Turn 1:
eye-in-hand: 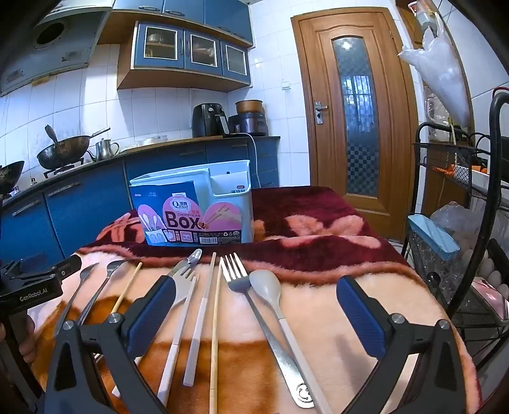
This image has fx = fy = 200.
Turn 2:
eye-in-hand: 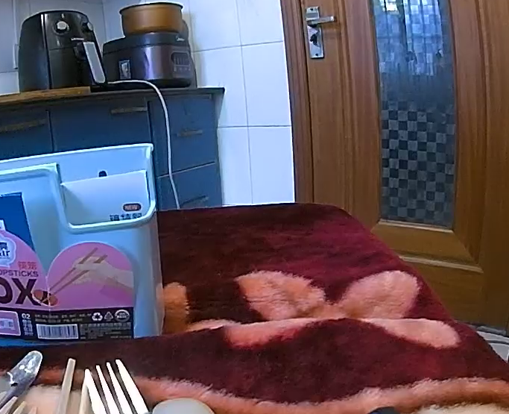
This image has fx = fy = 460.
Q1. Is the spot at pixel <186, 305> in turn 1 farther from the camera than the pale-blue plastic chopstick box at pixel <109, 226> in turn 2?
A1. no

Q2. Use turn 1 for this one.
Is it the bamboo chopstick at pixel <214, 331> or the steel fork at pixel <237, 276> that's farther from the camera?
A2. the steel fork

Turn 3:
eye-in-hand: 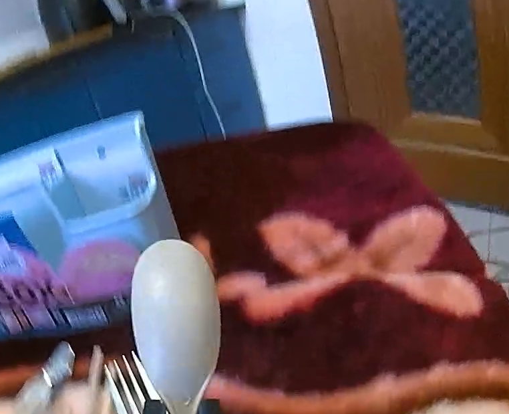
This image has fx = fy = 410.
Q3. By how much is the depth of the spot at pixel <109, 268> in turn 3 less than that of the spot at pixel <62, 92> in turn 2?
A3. 0.777 m

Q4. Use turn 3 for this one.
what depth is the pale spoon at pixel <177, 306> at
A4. 0.122 m

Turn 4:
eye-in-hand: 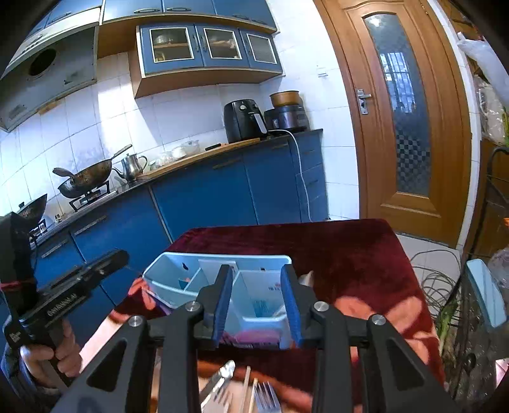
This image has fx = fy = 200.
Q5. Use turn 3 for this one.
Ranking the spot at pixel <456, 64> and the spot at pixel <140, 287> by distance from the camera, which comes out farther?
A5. the spot at pixel <456, 64>

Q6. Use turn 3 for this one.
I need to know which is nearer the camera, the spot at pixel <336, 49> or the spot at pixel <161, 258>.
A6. the spot at pixel <161, 258>

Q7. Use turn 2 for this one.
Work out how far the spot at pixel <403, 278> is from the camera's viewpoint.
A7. 0.342 m

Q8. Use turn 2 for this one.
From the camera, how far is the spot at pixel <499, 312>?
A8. 1.352 m

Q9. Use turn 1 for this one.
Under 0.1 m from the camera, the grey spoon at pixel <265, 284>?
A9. no

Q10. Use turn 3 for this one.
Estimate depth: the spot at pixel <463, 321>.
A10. 0.194 m

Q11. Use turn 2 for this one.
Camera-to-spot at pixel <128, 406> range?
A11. 0.190 m

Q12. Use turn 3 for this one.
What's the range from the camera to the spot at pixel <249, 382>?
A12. 0.184 m

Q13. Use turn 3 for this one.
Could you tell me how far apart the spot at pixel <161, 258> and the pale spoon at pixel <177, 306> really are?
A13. 0.021 m

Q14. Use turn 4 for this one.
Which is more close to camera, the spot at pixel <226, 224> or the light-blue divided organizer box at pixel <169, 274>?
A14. the light-blue divided organizer box at pixel <169, 274>

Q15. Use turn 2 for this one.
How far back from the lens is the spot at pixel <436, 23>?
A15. 1.283 m

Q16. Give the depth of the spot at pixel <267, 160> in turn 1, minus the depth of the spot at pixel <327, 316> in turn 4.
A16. 1.423 m

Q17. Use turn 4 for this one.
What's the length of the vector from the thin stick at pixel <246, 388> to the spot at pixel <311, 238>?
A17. 0.323 m

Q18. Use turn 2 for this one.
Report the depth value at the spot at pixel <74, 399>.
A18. 0.196 m

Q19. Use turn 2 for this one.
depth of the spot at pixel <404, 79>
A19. 1.372 m

